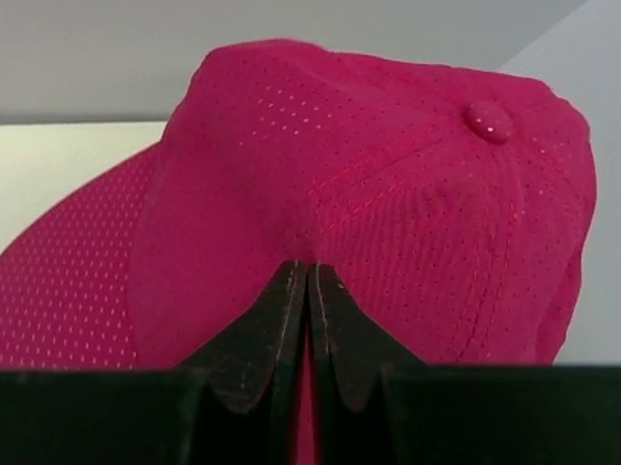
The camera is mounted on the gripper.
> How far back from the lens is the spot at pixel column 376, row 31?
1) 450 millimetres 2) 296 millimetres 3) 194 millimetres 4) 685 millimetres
1
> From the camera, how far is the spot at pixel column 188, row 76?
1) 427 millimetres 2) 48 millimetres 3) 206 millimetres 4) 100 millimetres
1
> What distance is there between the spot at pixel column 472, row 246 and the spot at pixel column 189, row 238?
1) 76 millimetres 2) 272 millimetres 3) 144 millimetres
1
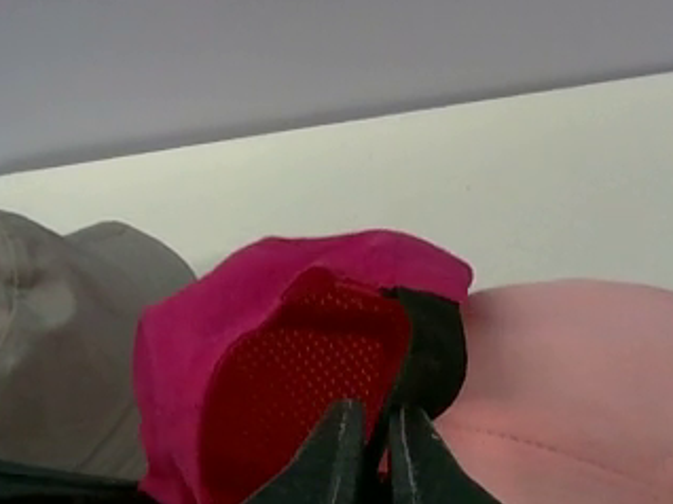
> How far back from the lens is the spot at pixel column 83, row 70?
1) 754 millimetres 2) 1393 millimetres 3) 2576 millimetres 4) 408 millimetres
1
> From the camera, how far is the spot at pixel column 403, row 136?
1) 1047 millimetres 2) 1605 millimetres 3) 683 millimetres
3
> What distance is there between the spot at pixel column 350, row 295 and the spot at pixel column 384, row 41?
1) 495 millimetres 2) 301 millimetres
1
